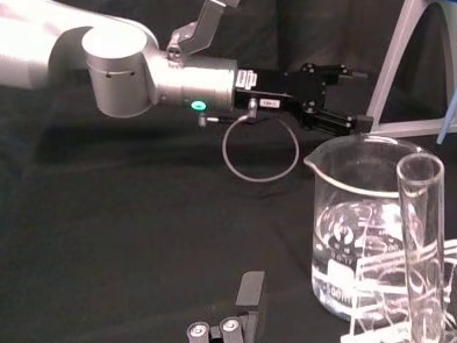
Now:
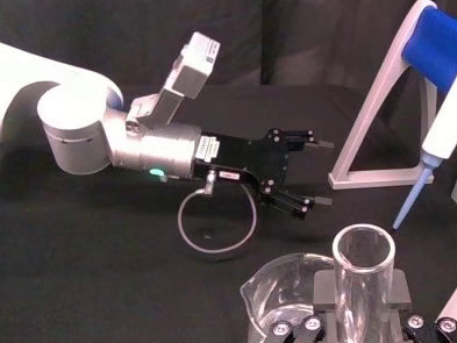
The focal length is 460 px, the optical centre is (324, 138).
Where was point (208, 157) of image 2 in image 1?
[248, 86]
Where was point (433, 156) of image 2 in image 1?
out of view
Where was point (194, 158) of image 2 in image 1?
[235, 87]
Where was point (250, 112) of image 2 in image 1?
hidden
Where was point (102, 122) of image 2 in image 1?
[144, 54]
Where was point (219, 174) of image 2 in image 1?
[259, 103]
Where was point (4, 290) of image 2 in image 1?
[56, 227]
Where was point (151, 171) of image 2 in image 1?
[193, 105]
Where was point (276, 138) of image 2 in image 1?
[311, 71]
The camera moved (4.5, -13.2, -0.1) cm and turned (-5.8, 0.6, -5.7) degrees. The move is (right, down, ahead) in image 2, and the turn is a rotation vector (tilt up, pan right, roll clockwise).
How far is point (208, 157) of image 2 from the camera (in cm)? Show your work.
Same point in image 1: (248, 86)
Lens distortion: small
Without the rotation = (248, 86) rotated by (5.8, -0.6, 5.7) degrees = (250, 30)
Shift in y = 30 - 157 = -127 px
Pixels from centre = 30 - 138 = -108 px
Depth = (focal length * move down - pixels from centre * move ahead) / shift = (460 * (-13.2) - (-108) * (-0.1)) / (-127) = (-6072 - 10.8) / (-127) = -6082.8 / (-127) = 47.9 cm
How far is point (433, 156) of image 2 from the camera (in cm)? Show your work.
Same point in image 1: out of view, so can't triangulate
Estimated depth ≈ 45.5 cm
